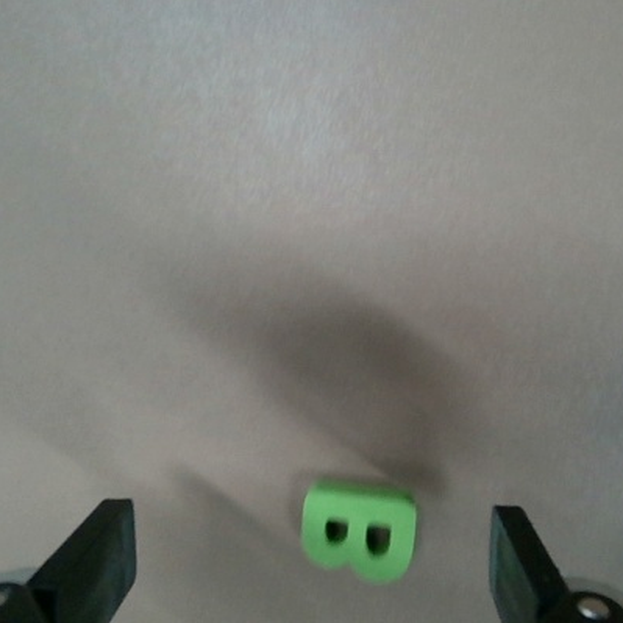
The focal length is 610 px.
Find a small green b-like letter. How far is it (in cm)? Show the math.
Location: (358, 525)
Endpoints: (301, 525), (414, 539)
Apparent span = √((414 - 301)² + (539 - 525)²) = 114 px
Real span ≈ 3.1 cm
Distance from the camera = focal length × real span / apparent span = 610 × 3.1 / 114 = 16.6 cm
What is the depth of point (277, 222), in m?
0.165
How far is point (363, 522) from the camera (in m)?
0.165
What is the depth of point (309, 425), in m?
0.172
